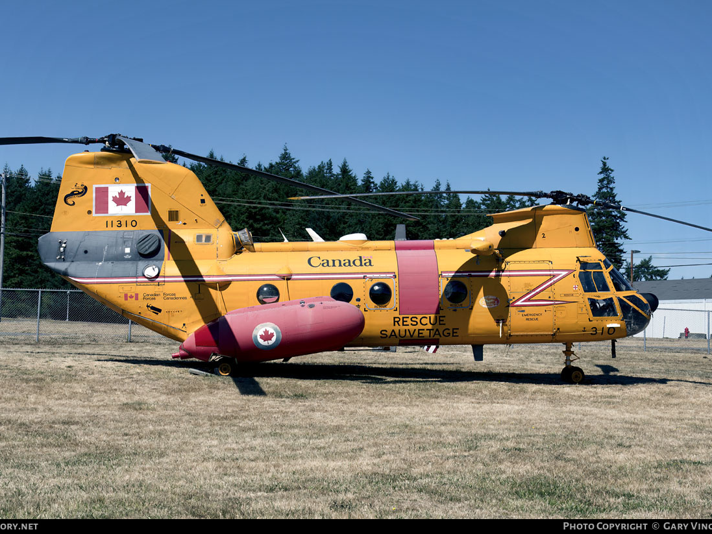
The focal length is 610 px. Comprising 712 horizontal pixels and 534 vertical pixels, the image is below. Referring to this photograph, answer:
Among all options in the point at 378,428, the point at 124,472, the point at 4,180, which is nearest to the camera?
the point at 124,472

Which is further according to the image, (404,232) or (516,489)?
(404,232)

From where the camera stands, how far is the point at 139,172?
16136 millimetres

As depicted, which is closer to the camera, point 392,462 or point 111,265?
point 392,462

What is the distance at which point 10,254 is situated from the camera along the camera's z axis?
215 ft

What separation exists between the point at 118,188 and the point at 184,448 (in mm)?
10113

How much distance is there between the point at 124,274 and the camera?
51.9 feet

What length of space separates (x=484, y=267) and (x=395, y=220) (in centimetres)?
5230

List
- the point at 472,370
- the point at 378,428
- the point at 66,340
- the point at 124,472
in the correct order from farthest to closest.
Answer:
the point at 66,340 → the point at 472,370 → the point at 378,428 → the point at 124,472

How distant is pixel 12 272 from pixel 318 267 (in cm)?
6135

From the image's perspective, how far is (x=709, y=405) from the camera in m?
12.5

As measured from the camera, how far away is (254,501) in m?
5.78

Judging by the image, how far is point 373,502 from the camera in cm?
582

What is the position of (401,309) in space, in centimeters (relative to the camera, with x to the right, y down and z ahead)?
(117, 110, 1564)

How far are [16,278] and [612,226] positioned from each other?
68.6 metres

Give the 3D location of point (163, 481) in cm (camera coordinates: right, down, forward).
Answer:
(-205, 228, 644)

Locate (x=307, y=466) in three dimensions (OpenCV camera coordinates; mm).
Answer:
(-580, 2374, 7219)

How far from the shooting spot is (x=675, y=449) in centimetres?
851

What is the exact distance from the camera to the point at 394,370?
678 inches

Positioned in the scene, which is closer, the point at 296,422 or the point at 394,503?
the point at 394,503

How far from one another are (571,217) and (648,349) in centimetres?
1557

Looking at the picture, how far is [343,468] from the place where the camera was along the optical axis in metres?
7.13

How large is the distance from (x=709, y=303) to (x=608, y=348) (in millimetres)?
42549
